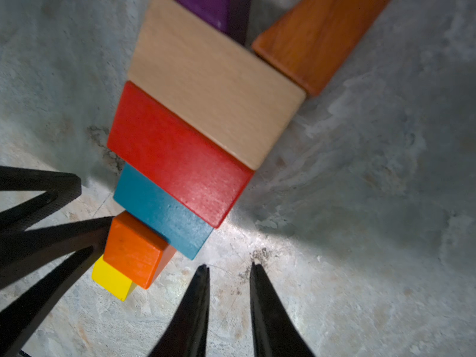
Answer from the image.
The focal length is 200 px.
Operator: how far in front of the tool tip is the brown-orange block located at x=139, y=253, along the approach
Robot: About 0.6 centimetres along the axis.
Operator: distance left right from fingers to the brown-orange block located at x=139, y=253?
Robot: Approximately 4.2 centimetres to the left.
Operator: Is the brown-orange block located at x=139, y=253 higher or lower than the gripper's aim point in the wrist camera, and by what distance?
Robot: You need 1.5 centimetres up.
